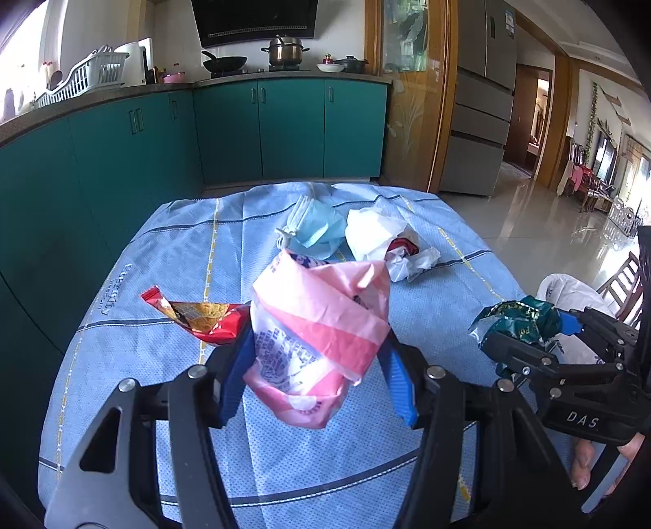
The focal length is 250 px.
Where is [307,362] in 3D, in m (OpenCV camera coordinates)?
(-0.003, 0.038, 0.088)

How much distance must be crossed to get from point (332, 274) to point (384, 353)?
0.041 metres

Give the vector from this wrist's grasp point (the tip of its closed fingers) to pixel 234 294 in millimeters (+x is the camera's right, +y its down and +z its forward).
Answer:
(-79, -3, 104)

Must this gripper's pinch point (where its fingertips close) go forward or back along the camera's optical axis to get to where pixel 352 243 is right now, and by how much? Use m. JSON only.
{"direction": "forward", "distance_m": 0.105}

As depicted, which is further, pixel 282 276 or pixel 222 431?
pixel 222 431

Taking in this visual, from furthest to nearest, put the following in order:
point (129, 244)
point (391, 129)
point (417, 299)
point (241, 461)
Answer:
point (391, 129)
point (129, 244)
point (417, 299)
point (241, 461)

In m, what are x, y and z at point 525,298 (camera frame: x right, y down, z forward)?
(0.182, 0.031, 0.159)

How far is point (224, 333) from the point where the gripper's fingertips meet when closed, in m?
0.055

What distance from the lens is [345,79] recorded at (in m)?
1.264

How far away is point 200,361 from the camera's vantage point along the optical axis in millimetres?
173

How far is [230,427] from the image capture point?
0.443 ft

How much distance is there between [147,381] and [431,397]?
20.1 cm

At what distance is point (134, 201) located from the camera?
734 mm

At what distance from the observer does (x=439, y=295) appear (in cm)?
23.5

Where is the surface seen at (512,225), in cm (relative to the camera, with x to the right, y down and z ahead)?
(146.9, -27.2, 142.8)

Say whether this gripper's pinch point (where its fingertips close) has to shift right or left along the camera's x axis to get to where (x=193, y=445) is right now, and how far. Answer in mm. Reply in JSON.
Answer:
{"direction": "left", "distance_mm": 29}

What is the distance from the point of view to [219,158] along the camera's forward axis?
1.482 m

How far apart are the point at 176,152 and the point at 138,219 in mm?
525

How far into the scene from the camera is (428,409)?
61 mm

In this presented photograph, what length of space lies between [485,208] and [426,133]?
940 millimetres

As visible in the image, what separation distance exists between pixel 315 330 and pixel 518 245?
68.93 inches

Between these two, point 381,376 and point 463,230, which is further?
point 463,230

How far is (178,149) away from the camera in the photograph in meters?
1.096

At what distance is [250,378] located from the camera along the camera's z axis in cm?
9.0

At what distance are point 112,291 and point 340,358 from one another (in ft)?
0.953

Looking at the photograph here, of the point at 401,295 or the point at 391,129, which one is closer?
the point at 401,295

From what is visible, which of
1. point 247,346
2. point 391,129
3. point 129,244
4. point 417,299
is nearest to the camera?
point 247,346
